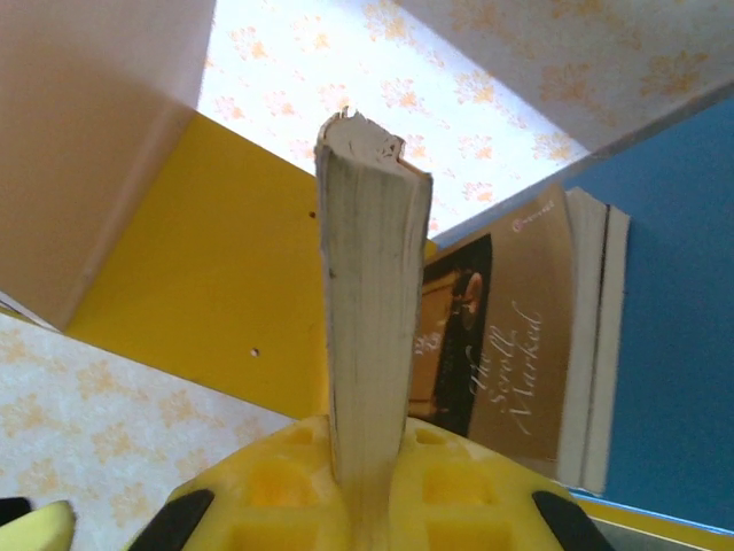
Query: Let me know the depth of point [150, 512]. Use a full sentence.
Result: Point [150, 512] sits 64.4 cm from the camera.
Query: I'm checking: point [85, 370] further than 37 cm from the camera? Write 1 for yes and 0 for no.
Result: 1
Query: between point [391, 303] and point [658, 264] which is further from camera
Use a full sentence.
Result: Of point [391, 303] and point [658, 264], the one with the larger depth is point [658, 264].
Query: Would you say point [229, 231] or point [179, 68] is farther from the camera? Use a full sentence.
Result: When point [229, 231] and point [179, 68] are compared by camera distance, the farther is point [229, 231].
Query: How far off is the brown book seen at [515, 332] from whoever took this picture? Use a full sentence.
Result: The z-distance from the camera to the brown book seen at [515, 332] is 23.9 cm.
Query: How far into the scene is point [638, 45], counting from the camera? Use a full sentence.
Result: As far as I can tell, point [638, 45] is 40.6 cm from the camera.
